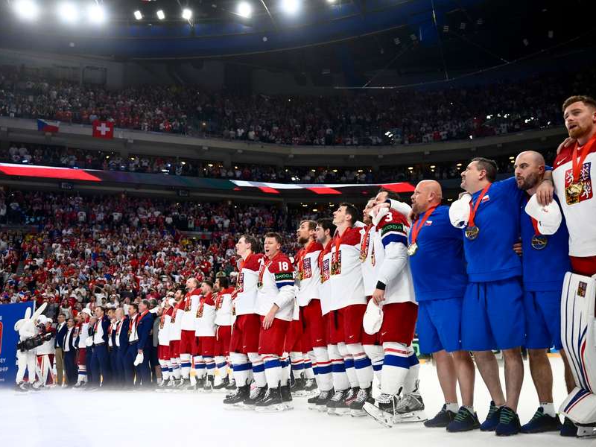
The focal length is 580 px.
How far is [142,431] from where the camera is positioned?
5.27 metres

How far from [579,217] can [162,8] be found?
32.8 meters

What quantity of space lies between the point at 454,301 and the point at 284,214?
32419 mm

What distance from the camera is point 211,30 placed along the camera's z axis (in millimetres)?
33107

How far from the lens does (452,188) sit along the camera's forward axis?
34547 mm

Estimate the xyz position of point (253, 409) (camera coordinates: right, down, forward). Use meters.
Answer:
(-0.53, 2.22, 6.92)

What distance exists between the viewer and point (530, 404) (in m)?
6.46

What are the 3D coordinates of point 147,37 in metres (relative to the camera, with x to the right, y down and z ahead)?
(-8.75, -10.83, 33.55)

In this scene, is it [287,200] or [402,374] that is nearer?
[402,374]

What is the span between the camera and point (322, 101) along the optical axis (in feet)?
132

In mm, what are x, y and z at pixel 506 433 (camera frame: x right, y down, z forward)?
(1497, 1514, 4206)

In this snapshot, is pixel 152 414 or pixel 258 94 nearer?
pixel 152 414

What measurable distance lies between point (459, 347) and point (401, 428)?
33.6 inches

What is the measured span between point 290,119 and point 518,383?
35359 mm

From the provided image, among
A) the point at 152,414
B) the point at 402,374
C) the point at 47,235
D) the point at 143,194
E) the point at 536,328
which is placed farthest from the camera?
the point at 143,194

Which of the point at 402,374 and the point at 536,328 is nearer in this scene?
the point at 536,328

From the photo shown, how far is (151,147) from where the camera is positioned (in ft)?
117

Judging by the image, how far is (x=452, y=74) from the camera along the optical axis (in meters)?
39.5

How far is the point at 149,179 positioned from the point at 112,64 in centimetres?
1030

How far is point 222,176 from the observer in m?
35.3

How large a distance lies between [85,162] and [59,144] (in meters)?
2.95

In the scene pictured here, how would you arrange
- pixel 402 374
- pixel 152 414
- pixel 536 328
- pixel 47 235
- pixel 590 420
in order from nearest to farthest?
pixel 590 420
pixel 536 328
pixel 402 374
pixel 152 414
pixel 47 235

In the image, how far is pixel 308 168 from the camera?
38811mm
